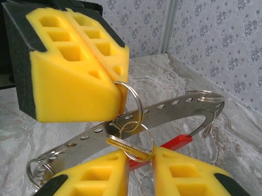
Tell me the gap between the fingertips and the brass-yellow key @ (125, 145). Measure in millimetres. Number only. 14
